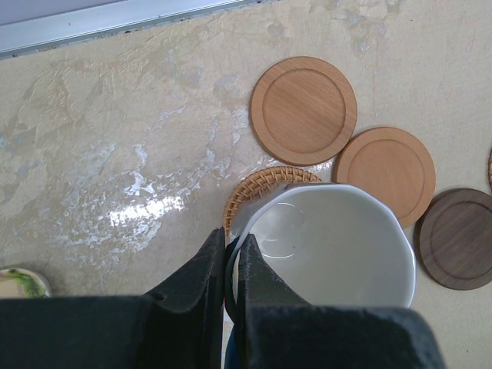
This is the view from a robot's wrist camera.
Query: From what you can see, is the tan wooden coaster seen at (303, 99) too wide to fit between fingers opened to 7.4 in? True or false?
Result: False.
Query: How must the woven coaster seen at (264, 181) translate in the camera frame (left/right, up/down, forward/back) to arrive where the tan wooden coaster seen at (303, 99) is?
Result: Right 1.3 in, up 2.6 in, forward 0.0 in.
